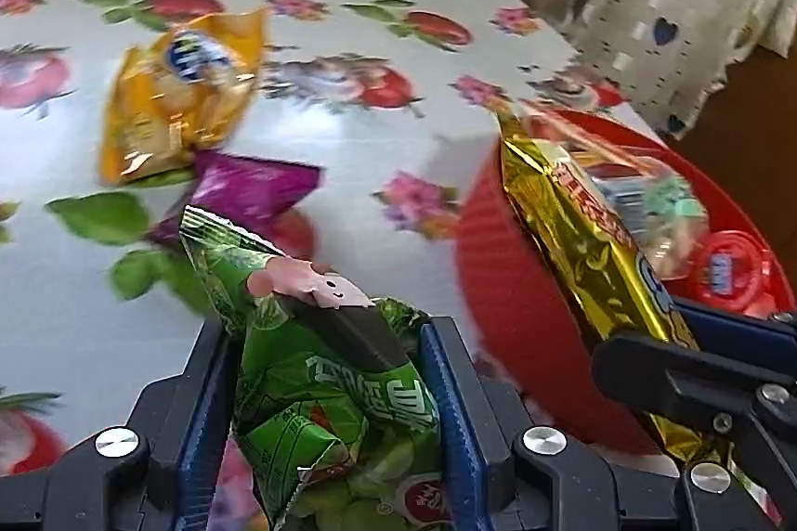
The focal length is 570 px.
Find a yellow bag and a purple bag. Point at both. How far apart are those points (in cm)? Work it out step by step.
Yellow bag: at (178, 95), depth ~ 27.1 cm
Purple bag: at (249, 187), depth ~ 24.8 cm
Offset across the image ~ 5.9 cm
Depth offset = 27.1 - 24.8 = 2.3 cm
Straight-line distance = sqrt(offset across the image**2 + depth offset**2) = sqrt(5.9**2 + 2.3**2) = 6.3 cm
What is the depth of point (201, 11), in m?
0.44
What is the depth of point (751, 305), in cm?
23.8
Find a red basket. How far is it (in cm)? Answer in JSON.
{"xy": [503, 270], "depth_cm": 23.8}
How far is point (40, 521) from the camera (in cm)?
6.3
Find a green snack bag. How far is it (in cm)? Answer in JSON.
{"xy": [327, 401], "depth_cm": 9.3}
